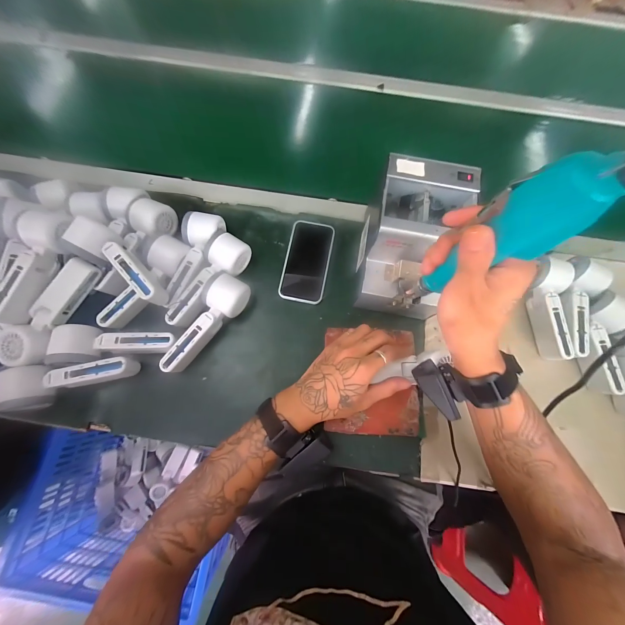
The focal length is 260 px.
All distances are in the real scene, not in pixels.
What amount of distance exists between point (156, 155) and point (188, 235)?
30.16 inches

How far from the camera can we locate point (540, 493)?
258 millimetres

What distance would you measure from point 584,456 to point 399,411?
28.8 centimetres

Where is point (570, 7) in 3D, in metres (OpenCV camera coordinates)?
(0.674, -0.797, 0.690)

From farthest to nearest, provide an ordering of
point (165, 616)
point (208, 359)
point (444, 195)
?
point (208, 359), point (444, 195), point (165, 616)

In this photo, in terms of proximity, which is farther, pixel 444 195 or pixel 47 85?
pixel 47 85

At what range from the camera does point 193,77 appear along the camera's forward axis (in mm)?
960

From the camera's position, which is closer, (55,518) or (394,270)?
(394,270)

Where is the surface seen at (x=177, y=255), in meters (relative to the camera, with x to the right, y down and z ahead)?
(-0.211, -0.088, 0.411)

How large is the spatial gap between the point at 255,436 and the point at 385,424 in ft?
0.57

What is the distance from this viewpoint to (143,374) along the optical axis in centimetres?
39.0

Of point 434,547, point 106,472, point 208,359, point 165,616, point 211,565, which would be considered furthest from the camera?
point 434,547

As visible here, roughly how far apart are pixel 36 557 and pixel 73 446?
9.80 inches

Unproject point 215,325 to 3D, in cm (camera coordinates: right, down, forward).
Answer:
(-14.6, 2.0, 39.6)

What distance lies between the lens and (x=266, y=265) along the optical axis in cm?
45.6

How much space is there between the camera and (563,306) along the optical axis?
409mm

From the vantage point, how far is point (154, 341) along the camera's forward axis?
37.6 cm

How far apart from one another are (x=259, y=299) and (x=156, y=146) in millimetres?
873

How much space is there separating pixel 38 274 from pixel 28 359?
0.11 m

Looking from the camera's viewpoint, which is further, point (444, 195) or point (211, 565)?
point (211, 565)

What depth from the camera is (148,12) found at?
0.87m

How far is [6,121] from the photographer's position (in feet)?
1.89

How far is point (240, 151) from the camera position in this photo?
3.847ft
